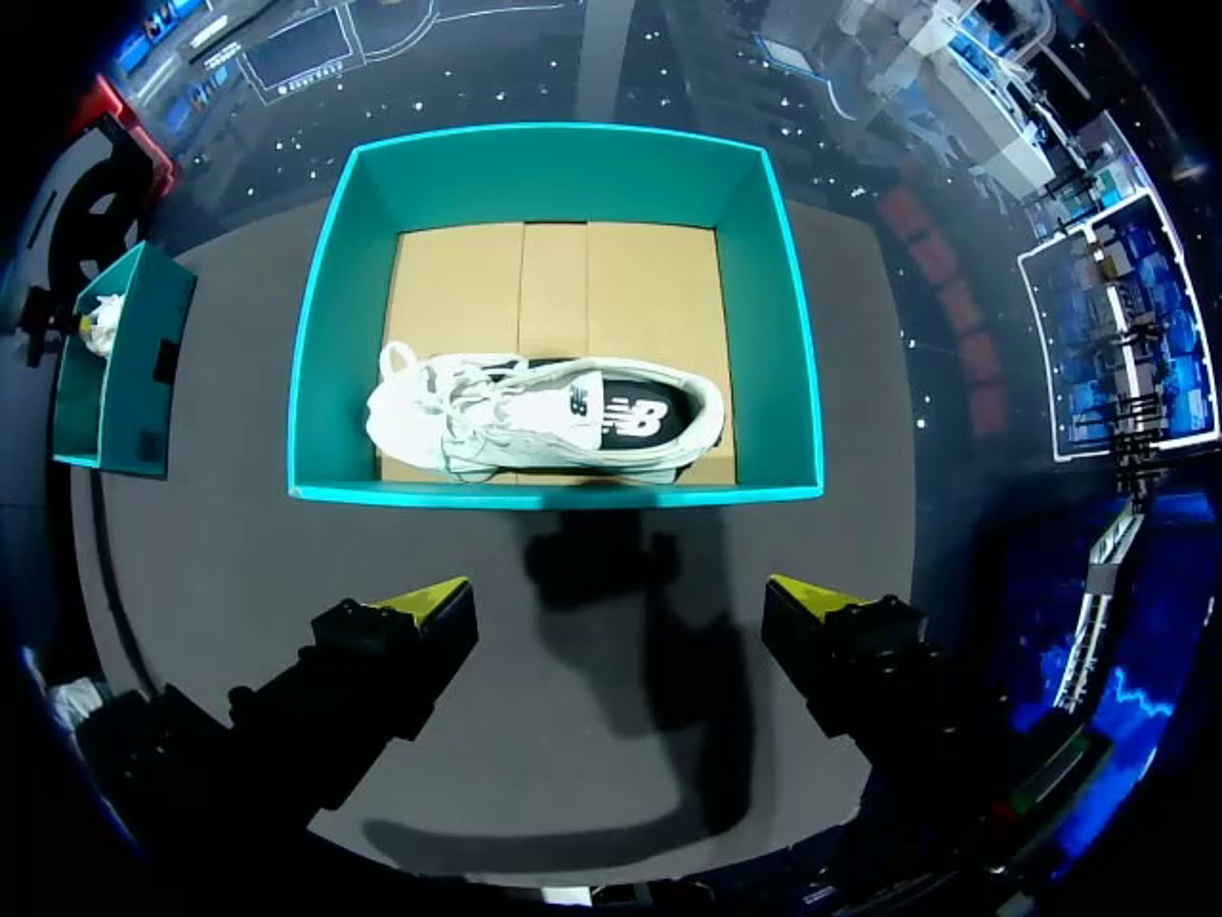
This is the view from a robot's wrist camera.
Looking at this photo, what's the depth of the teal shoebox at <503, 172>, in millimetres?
approx. 301 mm

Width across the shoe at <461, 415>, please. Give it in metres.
approx. 0.074 m

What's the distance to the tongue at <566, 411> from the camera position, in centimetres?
approx. 27.0 cm

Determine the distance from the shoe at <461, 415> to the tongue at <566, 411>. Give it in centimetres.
approx. 7.4 cm

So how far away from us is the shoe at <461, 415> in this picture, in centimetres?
approx. 26.7 cm

